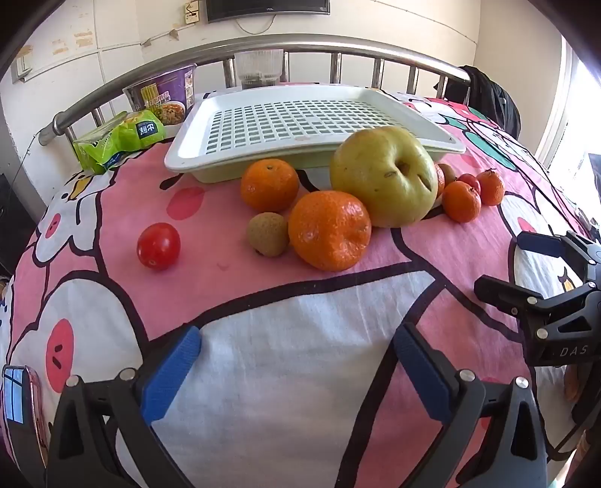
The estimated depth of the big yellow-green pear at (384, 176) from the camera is 108mm.
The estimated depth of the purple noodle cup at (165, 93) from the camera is 241mm.
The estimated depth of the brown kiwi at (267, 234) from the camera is 130mm.
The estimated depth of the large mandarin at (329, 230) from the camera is 107mm.
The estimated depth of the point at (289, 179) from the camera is 149mm.
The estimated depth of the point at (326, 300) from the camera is 123mm.
